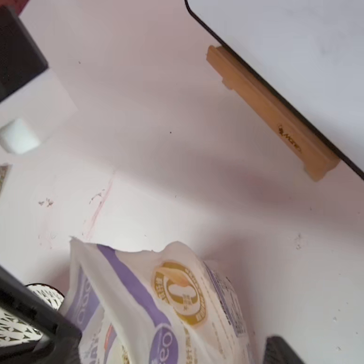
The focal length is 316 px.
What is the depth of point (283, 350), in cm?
8.5
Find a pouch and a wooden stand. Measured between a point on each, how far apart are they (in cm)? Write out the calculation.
Pouch: pixel (190, 306), depth ≈ 18.8 cm
Wooden stand: pixel (268, 109), depth ≈ 33.1 cm
Difference in the image plane ≈ 16.5 cm
Depth difference = 33.1 − 18.8 = 14.3 cm
Total distance = √(difference in the image plane² + depth difference²) = √(16.5² + 14.3²) = 21.8 cm
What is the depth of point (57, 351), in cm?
8.5
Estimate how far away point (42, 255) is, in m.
0.416
